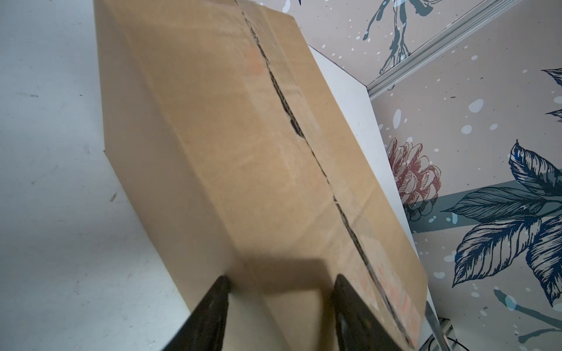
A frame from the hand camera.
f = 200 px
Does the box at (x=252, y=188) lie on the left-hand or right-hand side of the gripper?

Left, as far as I can tell.

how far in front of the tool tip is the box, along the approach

About 1.8 centimeters.

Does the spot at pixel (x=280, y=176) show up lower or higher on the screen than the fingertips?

In the picture, the spot at pixel (x=280, y=176) appears higher than the fingertips.

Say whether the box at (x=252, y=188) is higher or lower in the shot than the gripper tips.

In the shot, the box at (x=252, y=188) appears higher than the gripper tips.

